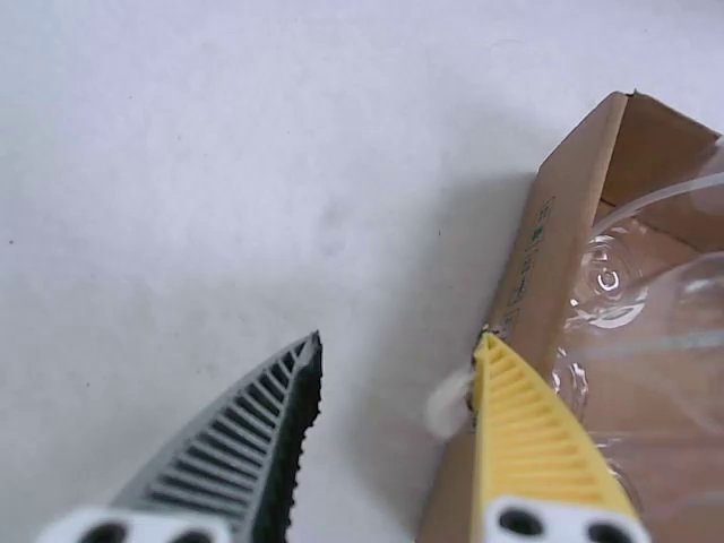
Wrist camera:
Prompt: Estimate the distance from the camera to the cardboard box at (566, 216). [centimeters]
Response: About 16.2 cm.

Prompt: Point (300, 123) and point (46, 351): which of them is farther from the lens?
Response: Point (300, 123).

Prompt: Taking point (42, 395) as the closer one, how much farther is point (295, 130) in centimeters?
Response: About 4.5 cm.

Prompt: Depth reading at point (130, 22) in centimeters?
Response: About 21.2 cm.

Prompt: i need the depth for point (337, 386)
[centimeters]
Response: About 17.5 cm.

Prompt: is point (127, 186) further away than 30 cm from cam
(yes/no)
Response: No.

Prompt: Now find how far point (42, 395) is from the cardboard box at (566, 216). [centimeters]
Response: About 17.4 cm.

